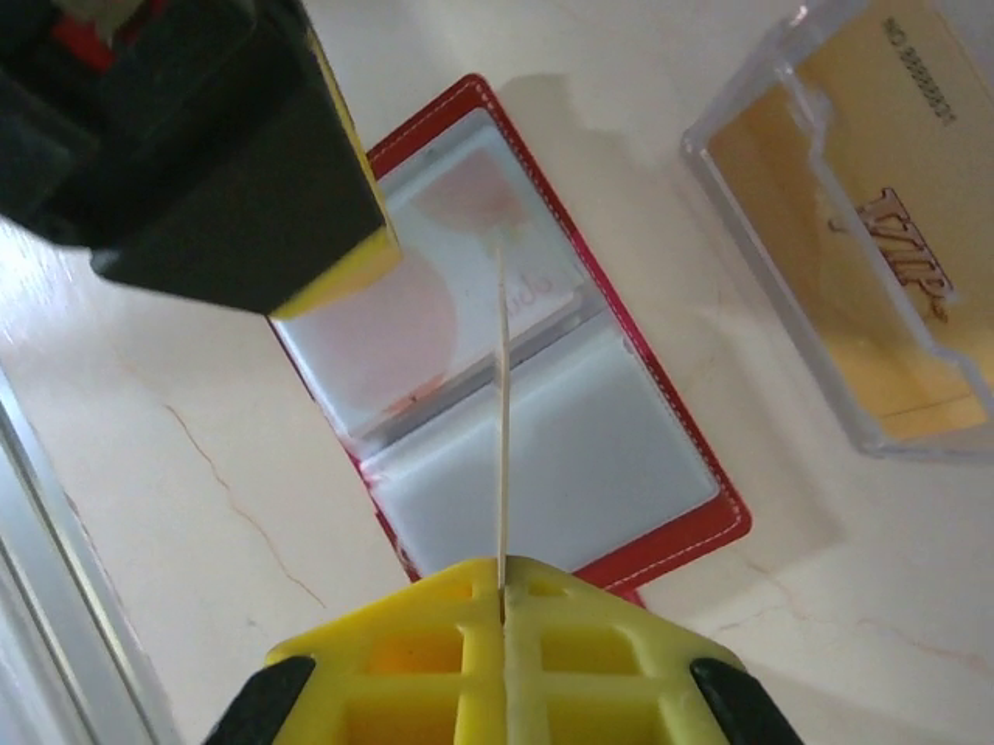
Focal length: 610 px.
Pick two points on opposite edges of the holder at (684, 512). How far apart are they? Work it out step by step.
Physical span: about 10.0 cm
Edges: (350, 459), (619, 297)
Span in pixels = sqrt((619 - 350)^2 + (459 - 297)^2) = 314 px
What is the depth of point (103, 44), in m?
0.079
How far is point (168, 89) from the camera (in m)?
0.083
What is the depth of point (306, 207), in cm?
12.3
